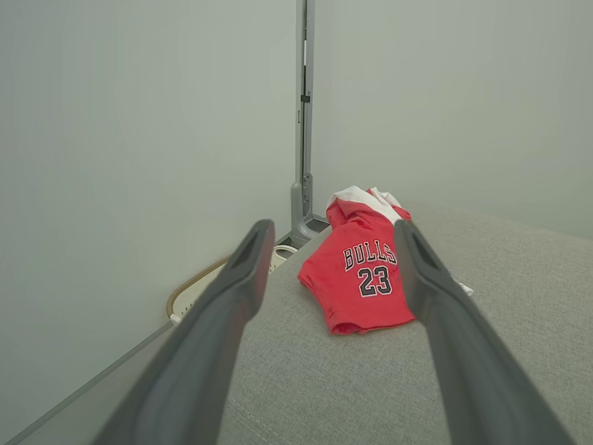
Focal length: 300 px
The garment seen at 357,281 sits 13.0 in from the camera.
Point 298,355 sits 11.2 in from the camera.
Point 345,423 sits 9.2 in from the camera.
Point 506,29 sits 23.5 in from the camera.
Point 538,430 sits 1.9 in from the camera.
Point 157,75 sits 19.9 in from the camera.
